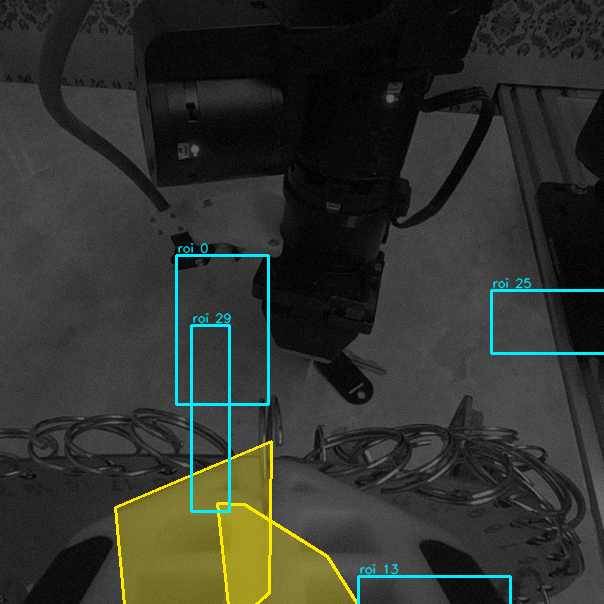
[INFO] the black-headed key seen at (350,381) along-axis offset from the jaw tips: 21.3 centimetres.
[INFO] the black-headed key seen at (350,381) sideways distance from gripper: Right: 5.8 centimetres.
